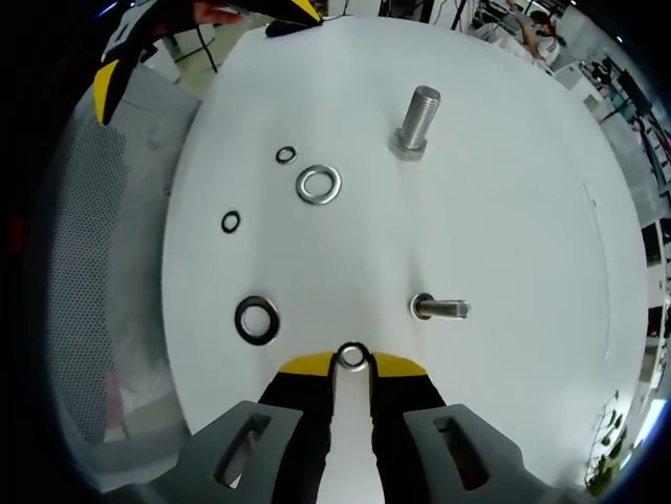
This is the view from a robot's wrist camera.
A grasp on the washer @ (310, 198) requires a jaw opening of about 1.4 inches.
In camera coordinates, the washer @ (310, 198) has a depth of 6.5 inches.
